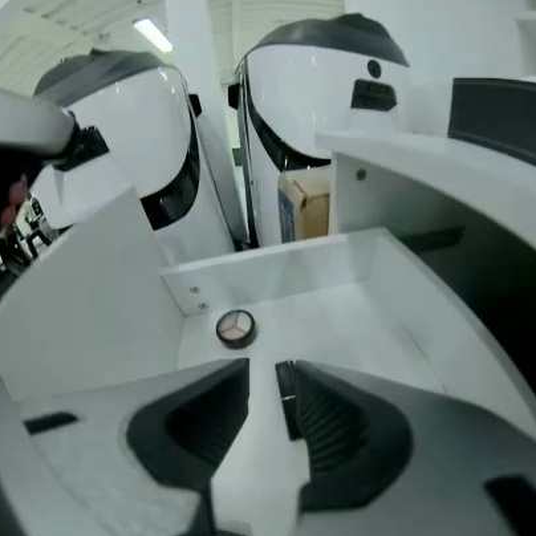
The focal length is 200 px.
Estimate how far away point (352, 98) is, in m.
0.404
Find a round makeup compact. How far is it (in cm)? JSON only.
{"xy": [235, 329], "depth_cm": 23.3}
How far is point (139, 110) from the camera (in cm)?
34.6
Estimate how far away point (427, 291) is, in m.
0.170
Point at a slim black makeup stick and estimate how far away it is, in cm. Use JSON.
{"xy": [287, 402], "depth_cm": 15.9}
